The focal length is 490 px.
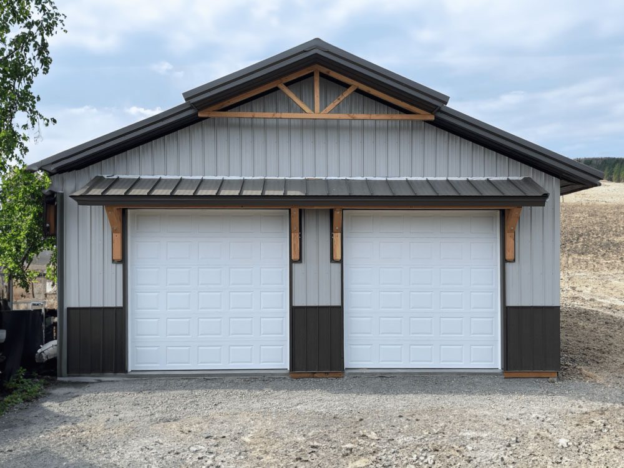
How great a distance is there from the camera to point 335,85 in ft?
23.9

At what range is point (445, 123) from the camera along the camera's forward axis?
7.09 m

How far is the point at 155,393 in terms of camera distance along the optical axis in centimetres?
629

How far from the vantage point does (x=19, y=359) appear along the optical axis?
6.68 meters

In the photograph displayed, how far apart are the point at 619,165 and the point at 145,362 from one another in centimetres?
7042

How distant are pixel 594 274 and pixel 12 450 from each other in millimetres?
20175

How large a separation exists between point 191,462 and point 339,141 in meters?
4.70

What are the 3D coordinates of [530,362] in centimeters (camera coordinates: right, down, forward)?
(314, 185, 708)

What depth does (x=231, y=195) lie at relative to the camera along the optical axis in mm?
6492

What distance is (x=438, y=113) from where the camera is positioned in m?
7.02

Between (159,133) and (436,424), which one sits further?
(159,133)

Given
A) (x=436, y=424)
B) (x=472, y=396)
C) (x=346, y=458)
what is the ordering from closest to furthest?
(x=346, y=458) < (x=436, y=424) < (x=472, y=396)

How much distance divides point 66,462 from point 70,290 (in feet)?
10.4

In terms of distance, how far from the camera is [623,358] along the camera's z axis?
811cm

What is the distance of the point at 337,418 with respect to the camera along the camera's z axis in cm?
536

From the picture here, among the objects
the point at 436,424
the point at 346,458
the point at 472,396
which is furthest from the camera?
the point at 472,396

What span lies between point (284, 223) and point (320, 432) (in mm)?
3136

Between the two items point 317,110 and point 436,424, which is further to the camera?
point 317,110

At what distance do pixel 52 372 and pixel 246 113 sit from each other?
469 centimetres

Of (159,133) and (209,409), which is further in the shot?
(159,133)

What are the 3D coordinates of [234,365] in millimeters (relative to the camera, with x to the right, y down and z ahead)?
(-1127, 1906, 7145)

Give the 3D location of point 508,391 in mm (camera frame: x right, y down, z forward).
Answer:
(2569, 2056, 6426)

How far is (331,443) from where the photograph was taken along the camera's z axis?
468 cm
